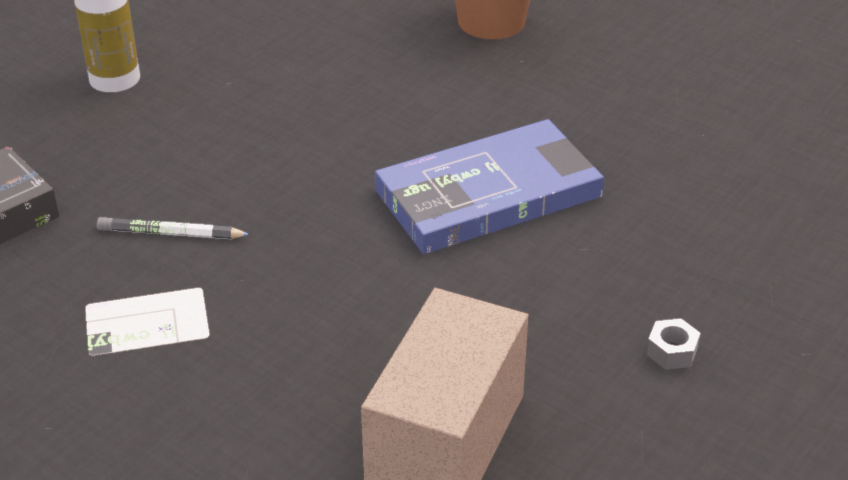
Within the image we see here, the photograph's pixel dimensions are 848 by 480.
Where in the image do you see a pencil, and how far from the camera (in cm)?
(168, 228), 110.4 cm

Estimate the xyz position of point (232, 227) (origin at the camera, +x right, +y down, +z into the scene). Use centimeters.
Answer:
(-15.0, -1.0, 110.4)

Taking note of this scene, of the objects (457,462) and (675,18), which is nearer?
(457,462)

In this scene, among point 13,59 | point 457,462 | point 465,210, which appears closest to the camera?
point 457,462

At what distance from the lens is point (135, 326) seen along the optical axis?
40.59 inches

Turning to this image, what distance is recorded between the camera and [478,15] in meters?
1.308

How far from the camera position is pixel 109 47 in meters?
1.230

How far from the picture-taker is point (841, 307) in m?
1.047

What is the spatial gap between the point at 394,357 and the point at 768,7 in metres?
0.661

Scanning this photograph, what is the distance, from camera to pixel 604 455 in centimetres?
93.8

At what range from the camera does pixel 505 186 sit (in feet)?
3.682

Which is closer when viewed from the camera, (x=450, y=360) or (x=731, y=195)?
(x=450, y=360)

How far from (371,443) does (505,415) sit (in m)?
0.105

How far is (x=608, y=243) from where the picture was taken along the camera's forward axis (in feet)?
3.616

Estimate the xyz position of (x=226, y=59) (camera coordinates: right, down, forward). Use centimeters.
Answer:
(-18.2, -16.6, 130.0)

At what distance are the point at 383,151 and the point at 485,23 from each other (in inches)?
7.73

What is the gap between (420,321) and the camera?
0.921 meters

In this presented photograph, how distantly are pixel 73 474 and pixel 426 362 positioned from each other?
0.246 m
